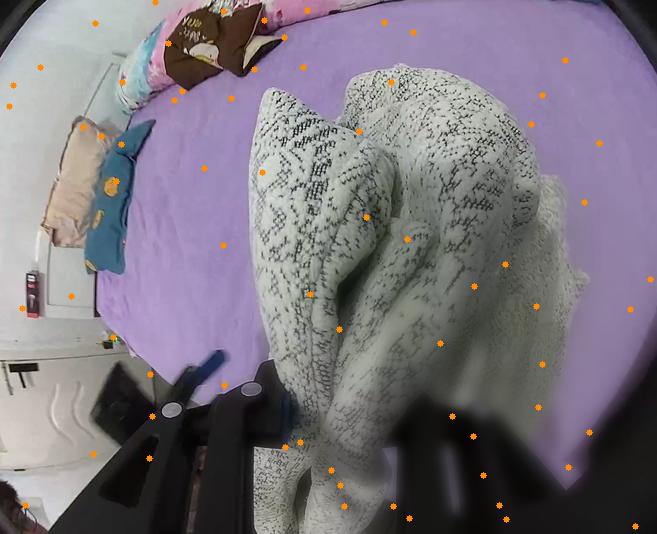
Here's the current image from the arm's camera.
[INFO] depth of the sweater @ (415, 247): 77 mm
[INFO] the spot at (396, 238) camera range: 83 mm
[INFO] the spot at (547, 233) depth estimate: 233 mm
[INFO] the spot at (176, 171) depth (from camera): 660 mm
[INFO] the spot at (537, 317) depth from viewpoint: 228 mm
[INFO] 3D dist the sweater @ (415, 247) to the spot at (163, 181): 878 mm
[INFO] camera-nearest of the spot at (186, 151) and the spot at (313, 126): The spot at (313, 126)
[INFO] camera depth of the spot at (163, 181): 696 mm
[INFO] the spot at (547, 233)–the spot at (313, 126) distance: 308 mm
